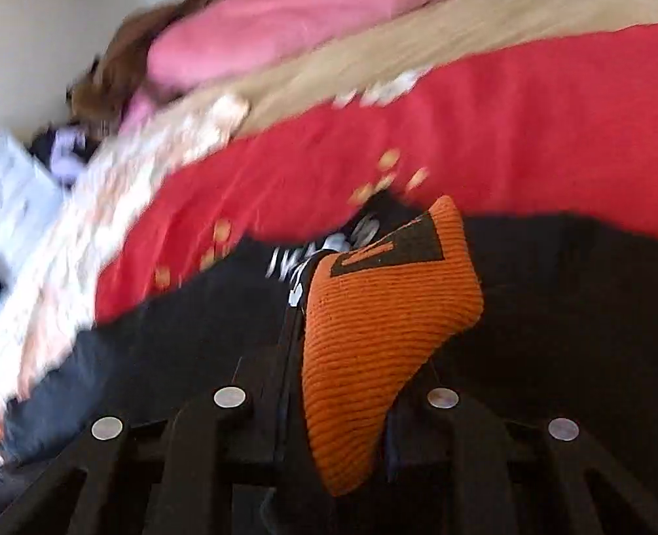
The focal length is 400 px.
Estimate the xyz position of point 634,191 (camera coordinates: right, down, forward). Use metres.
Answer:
(0.193, -0.042, 0.196)

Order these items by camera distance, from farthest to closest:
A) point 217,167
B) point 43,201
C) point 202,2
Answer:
point 43,201, point 202,2, point 217,167

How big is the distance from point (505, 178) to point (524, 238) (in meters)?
0.060

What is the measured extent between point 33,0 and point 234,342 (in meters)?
2.859

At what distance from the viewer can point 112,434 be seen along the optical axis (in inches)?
2.63

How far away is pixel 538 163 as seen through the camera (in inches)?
9.70

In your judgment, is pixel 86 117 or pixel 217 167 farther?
pixel 86 117

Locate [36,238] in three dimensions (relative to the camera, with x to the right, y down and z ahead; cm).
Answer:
(-125.0, -8.4, 138.7)

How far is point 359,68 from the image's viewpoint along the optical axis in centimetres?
51.3

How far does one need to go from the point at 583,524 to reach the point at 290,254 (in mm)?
276

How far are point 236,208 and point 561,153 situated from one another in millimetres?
307

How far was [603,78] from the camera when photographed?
0.835 feet

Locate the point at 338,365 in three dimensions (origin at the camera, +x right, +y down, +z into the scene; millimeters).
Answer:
(2, 21, 84)

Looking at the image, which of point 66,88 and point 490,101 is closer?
point 490,101

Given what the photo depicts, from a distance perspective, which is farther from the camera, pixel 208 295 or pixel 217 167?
pixel 217 167

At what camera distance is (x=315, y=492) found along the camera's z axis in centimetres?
7.4

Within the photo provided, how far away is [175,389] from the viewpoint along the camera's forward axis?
28.1cm

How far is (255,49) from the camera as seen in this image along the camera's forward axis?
675 mm

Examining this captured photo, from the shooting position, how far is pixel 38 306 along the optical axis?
1.896ft

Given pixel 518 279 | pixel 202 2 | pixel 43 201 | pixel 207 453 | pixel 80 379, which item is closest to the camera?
pixel 207 453

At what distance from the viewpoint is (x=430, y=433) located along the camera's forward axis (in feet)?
0.243

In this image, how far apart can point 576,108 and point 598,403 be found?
226mm

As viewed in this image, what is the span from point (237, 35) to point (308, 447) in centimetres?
79.8
